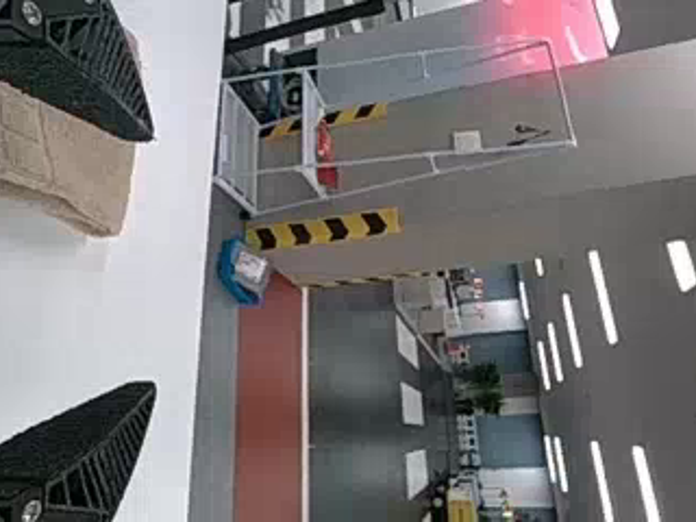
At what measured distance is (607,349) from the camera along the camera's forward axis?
6.096m

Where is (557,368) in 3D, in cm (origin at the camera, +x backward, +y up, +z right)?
(-960.4, -218.6, 425.2)

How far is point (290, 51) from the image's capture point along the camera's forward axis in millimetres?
2897

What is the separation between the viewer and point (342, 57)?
8.511 ft

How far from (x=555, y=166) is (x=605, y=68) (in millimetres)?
561

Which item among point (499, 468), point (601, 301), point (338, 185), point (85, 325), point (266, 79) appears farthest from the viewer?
point (499, 468)

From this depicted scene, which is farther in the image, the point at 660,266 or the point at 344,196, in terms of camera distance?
the point at 660,266

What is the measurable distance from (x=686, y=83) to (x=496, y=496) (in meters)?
13.344

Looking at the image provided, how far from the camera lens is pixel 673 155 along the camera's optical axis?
1.954 metres

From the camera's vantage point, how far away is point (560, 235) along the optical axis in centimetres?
243.9

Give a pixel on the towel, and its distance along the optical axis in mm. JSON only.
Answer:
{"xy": [48, 153], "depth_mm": 300}

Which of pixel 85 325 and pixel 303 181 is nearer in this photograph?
pixel 85 325

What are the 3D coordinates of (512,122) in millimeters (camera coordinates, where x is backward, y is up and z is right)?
(-2228, 652, 773)

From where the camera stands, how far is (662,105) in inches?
80.47

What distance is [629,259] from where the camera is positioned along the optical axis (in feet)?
15.945

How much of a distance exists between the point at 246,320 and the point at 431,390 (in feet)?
25.412

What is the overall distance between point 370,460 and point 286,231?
2983 millimetres

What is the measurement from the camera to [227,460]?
209.9 cm
